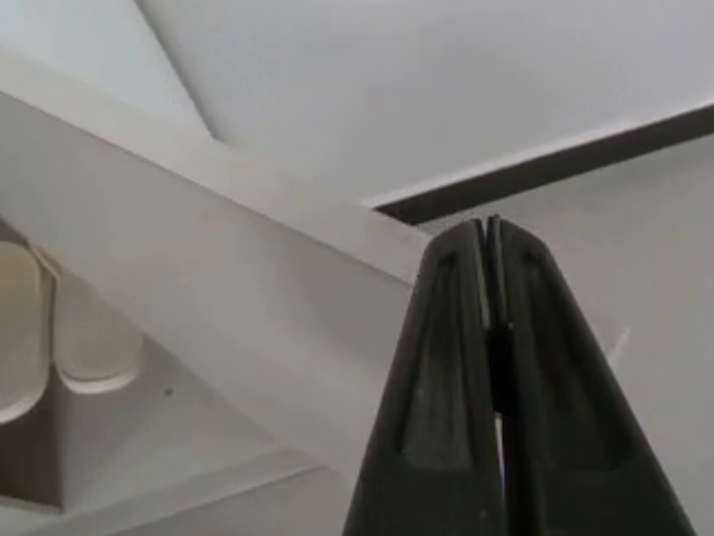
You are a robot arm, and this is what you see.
hey which is further back, pixel (681, 144) or pixel (210, 414)
Answer:
pixel (681, 144)
For this image, determine the depth of pixel (657, 257). (Unit: m)
Answer:
1.084 meters
If you measured straight from pixel (179, 423) to pixel (657, 257) with a ruler, what would you get in m?
Answer:
0.733 meters
Please tell me the depth of pixel (179, 423) as seen from the camera. (Unit: m)
Answer:
0.953 meters
i need the depth for pixel (639, 253)
(Unit: m)
Answer:
1.091 meters
Find the distance between pixel (650, 365) and the camera. (Unit: m)
Answer:
1.023 meters
If you stretched a string from pixel (639, 253) straight to pixel (210, 414), how long would it be in m?
Answer:
0.672 meters
what is distance of pixel (529, 5) to the camera
(Unit: m)
Answer:
0.741 meters
